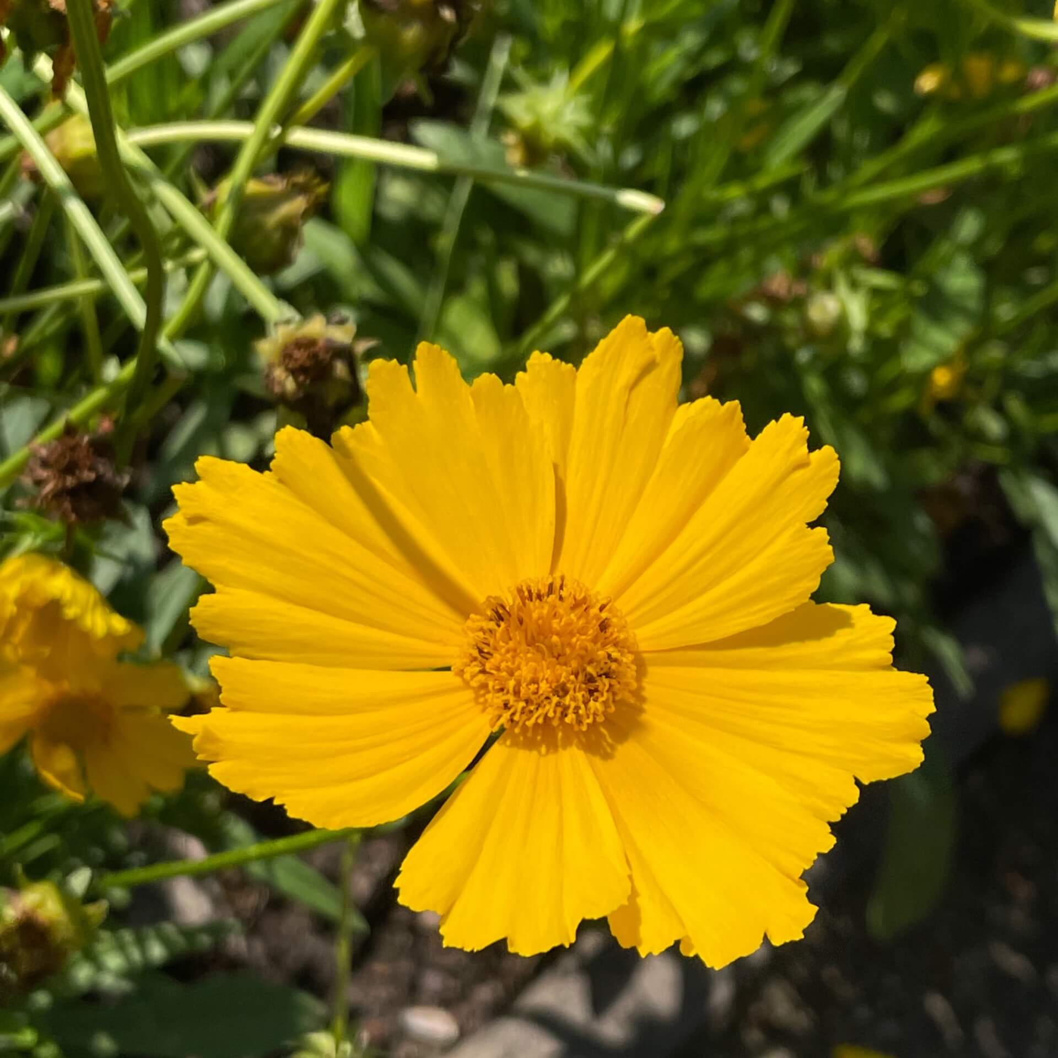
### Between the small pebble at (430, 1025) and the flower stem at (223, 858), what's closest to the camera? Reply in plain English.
Between the small pebble at (430, 1025) and the flower stem at (223, 858), the one that comes first in depth is the flower stem.

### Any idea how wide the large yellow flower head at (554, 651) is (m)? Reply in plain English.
Side to side, the width of the large yellow flower head at (554, 651) is about 0.061 m.

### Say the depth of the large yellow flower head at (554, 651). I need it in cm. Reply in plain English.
The z-distance from the camera to the large yellow flower head at (554, 651) is 13.1 cm.

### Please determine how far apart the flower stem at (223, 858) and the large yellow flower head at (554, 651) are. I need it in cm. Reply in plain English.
The actual distance between the flower stem at (223, 858) and the large yellow flower head at (554, 651) is close to 3.1 cm.

